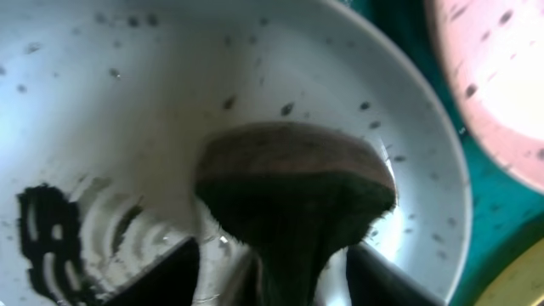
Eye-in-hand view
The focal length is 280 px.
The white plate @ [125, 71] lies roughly 7.2 cm from the fingertips.
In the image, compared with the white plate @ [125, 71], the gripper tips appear lower.
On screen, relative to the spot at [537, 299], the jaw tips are higher.
